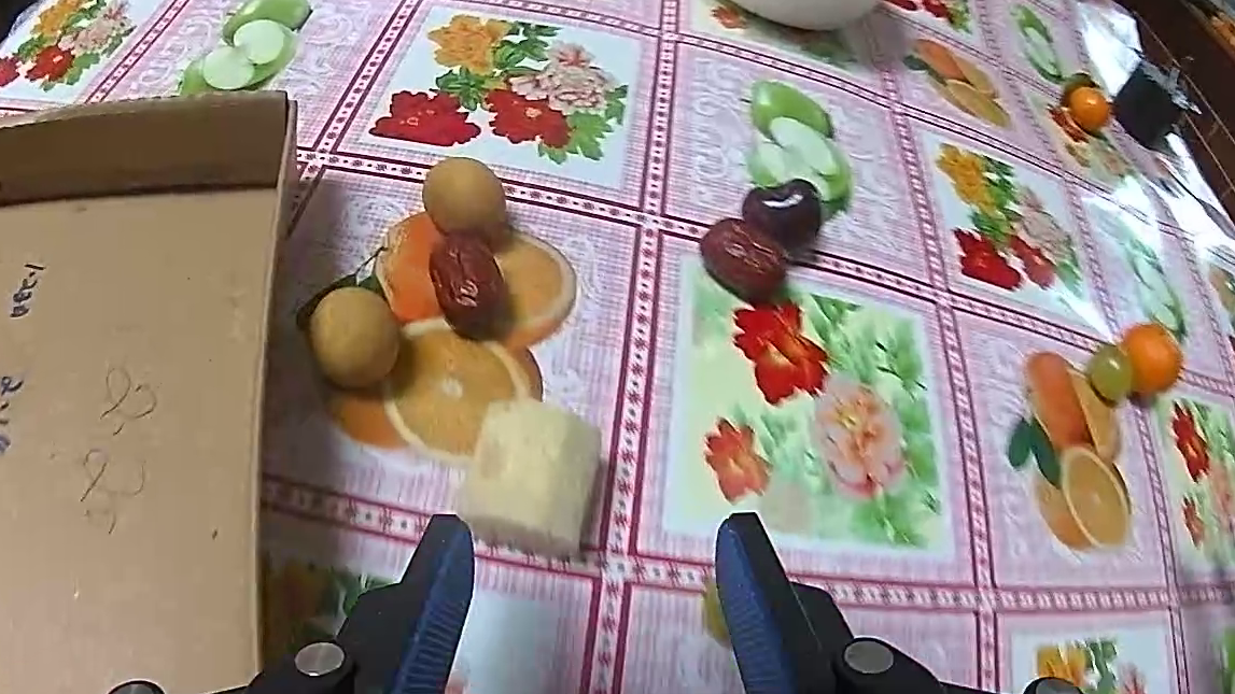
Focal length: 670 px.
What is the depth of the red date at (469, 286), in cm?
18.9
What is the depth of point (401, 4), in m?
0.274
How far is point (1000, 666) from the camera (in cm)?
16.7
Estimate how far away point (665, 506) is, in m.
0.179
